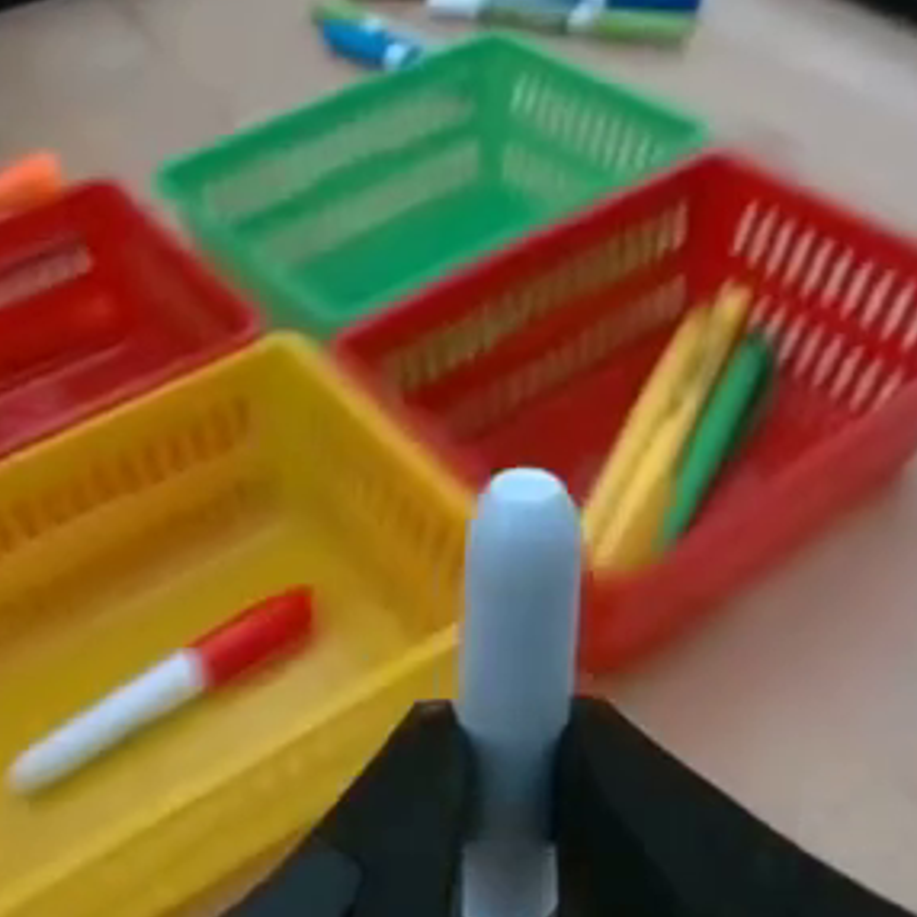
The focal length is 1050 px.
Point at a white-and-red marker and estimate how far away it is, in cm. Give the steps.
Location: (168, 694)
Edges: (10, 775), (310, 608)
Apparent size = √((310 - 10)² + (775 - 608)²) = 343 px
Physical size ≈ 8.5 cm
Distance = focal length × physical size / apparent size = 1050 × 8.5 / 343 = 26.0 cm
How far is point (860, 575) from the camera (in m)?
0.28
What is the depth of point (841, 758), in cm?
24.8
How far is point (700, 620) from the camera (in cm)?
27.7
